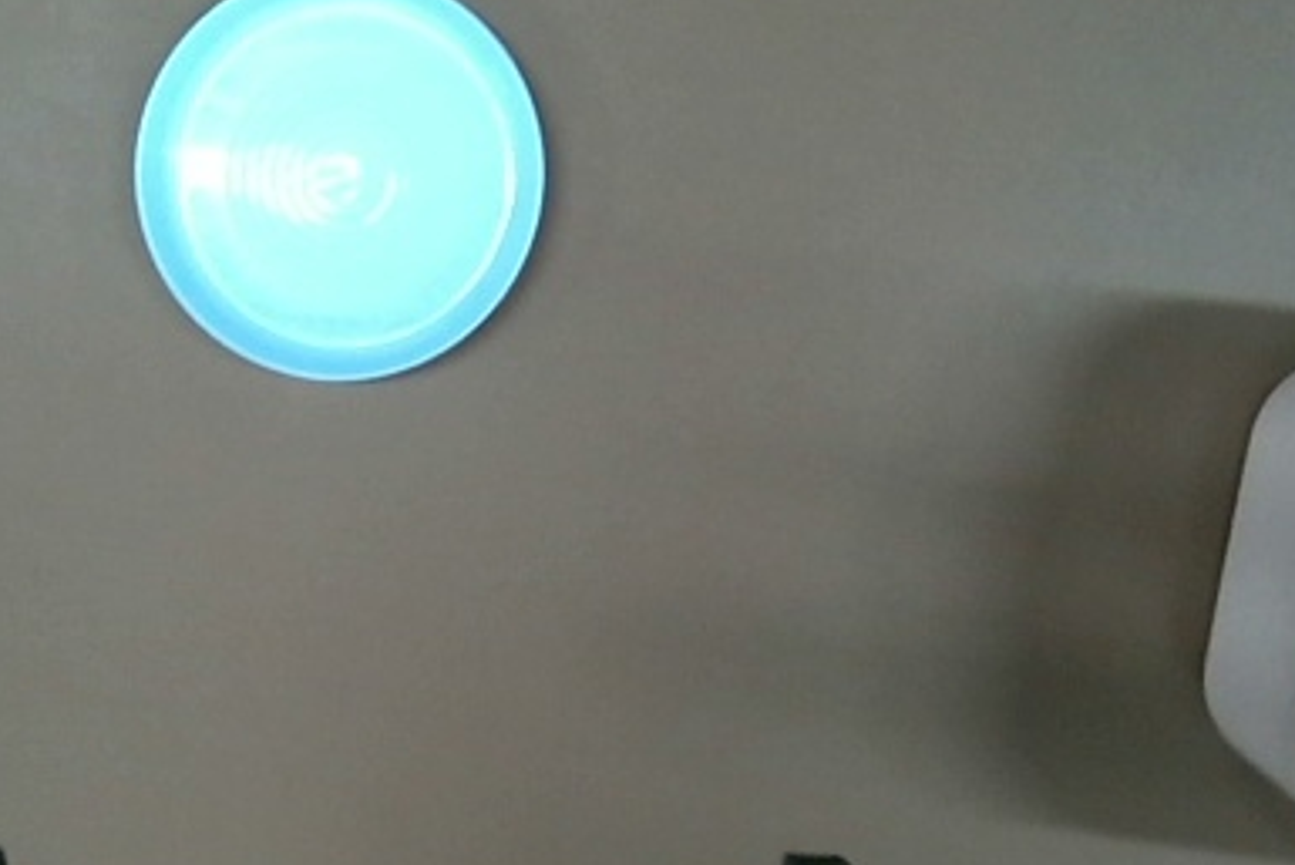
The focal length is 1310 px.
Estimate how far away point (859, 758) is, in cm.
62.5
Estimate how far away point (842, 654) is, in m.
0.620
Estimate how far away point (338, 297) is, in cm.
60.7
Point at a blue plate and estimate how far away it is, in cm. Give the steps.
Position in the image: (341, 153)
Opposite edges: (136, 171), (543, 171)
Apparent size = 543 − 136 = 407 px
Physical size ≈ 18.5 cm
Depth = focal length × physical size / apparent size = 1310 × 18.5 / 407 = 59.5 cm
